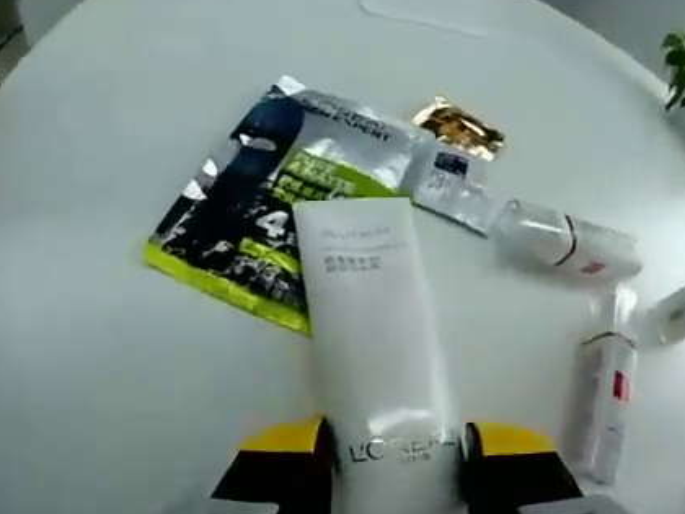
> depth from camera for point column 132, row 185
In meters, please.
0.172
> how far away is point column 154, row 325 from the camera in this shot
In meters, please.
0.139
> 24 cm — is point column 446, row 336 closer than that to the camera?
Yes.
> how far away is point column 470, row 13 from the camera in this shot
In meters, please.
0.424
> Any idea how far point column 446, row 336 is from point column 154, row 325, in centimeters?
13.8
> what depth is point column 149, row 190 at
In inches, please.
6.8
